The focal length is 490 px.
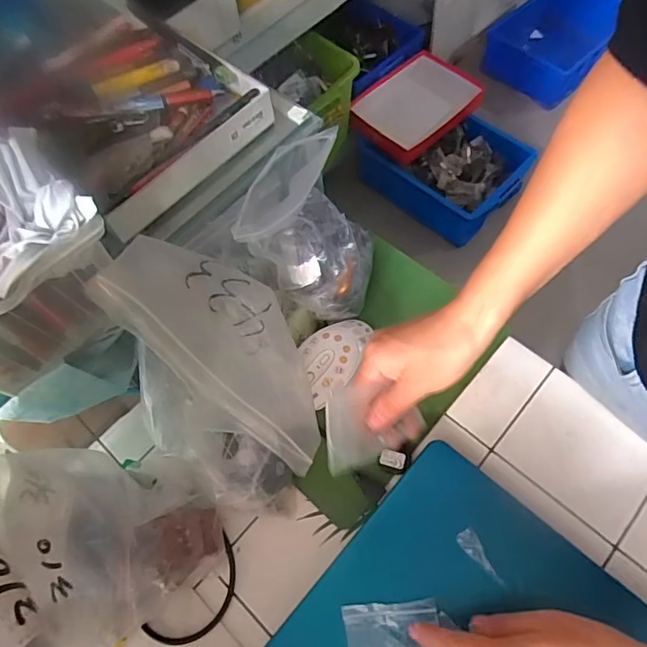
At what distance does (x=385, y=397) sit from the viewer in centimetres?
36.5

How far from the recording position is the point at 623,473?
1.408ft

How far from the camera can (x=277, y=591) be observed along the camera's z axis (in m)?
0.417

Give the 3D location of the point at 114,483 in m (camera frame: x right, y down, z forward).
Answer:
(-0.160, 0.123, 0.377)

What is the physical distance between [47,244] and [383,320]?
0.314 m

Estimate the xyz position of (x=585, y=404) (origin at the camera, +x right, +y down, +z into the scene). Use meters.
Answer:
(0.242, 0.075, 0.456)

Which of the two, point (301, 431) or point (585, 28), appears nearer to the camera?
point (301, 431)

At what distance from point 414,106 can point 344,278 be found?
113.4 centimetres

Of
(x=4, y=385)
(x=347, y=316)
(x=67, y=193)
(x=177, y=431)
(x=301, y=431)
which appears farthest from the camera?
(x=347, y=316)

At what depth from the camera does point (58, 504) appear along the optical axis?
32.3 cm

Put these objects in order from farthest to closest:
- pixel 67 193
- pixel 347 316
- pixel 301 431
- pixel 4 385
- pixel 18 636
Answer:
1. pixel 347 316
2. pixel 301 431
3. pixel 4 385
4. pixel 67 193
5. pixel 18 636

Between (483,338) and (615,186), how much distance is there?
0.126m

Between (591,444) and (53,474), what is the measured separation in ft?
1.429

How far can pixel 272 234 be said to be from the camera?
0.383m

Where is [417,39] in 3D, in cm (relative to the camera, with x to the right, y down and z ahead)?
(28.7, -86.7, 150.4)

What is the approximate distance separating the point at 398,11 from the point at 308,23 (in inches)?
29.13

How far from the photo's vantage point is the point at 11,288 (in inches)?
10.54

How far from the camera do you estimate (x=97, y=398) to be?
1.454 ft

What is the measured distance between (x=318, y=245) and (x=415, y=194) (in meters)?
0.970

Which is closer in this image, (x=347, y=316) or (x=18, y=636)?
(x=18, y=636)

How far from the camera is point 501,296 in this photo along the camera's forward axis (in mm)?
333

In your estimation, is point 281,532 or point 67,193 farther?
point 281,532

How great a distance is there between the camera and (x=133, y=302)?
320 mm
